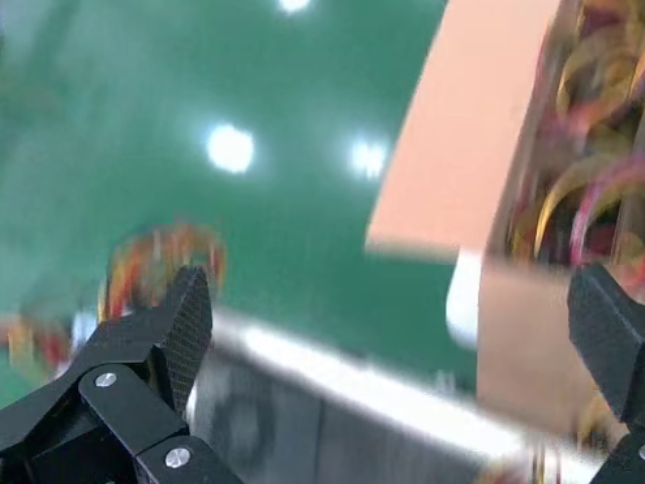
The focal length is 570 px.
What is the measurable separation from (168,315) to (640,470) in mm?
98

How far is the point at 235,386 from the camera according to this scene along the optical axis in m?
0.486

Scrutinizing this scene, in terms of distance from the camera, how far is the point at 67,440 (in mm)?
100

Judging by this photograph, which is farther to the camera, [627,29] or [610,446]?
[627,29]

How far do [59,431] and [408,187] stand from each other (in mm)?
448

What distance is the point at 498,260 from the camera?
442 mm

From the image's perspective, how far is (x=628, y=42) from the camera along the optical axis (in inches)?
16.79

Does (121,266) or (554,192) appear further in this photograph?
(121,266)

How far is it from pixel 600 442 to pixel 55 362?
50.5 cm

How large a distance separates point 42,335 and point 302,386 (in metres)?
0.273

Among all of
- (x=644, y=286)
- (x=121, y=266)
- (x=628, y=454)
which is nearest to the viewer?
(x=628, y=454)

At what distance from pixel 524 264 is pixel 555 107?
0.128 metres

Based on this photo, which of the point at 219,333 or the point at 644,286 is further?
the point at 219,333

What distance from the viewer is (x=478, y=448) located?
373 mm

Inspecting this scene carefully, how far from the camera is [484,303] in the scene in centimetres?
42.4

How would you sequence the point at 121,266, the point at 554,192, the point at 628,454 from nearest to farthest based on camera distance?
the point at 628,454, the point at 554,192, the point at 121,266

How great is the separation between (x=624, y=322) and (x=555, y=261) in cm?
31.9

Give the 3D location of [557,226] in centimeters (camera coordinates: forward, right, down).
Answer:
(43.1, 18.2, -1.2)

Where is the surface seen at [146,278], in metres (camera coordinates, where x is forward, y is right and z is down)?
(0.534, -0.162, 0.034)

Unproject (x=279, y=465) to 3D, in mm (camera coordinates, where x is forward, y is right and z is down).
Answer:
(511, -38, 202)

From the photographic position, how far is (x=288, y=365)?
0.513 m

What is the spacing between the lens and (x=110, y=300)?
0.507 m

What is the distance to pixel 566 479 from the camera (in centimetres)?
33.0
